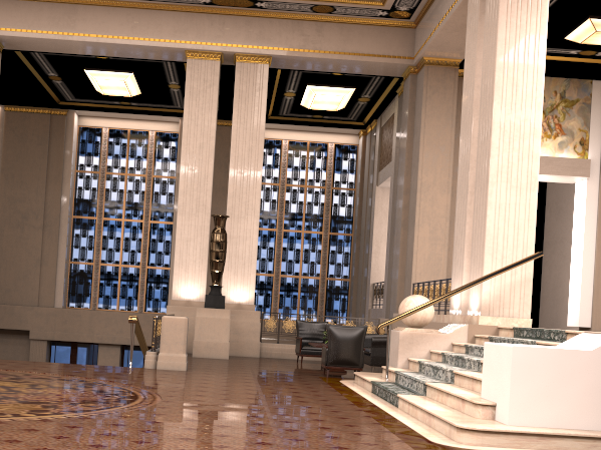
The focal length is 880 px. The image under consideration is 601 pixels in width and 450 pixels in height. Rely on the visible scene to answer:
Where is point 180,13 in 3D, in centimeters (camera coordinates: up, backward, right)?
(440, -1880, -253)

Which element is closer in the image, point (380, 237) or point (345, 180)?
point (380, 237)

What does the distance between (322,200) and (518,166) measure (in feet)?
45.6

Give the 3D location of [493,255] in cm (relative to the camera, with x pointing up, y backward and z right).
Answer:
(-43, -1243, 267)

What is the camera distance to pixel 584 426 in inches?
291

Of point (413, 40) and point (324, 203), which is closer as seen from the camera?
point (413, 40)

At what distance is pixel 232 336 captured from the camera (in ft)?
59.5

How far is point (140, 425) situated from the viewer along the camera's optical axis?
689 centimetres

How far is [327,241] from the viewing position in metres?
26.2

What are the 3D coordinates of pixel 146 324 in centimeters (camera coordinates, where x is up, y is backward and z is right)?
(-279, -2455, -432)

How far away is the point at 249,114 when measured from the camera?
18.9m

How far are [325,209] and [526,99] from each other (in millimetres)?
13838

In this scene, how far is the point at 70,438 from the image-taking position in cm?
600

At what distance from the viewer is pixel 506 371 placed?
7503 millimetres

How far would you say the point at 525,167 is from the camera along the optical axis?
12580mm

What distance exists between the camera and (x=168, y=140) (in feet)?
85.6

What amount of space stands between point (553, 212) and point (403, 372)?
16.2 metres

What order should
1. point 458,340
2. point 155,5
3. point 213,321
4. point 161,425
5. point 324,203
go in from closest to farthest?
point 161,425 < point 458,340 < point 213,321 < point 155,5 < point 324,203

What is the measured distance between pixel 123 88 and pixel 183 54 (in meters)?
3.61

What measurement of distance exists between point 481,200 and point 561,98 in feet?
25.3

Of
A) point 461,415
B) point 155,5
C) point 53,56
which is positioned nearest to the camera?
point 461,415

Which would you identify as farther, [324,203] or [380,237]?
[324,203]

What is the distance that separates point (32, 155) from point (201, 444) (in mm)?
20456
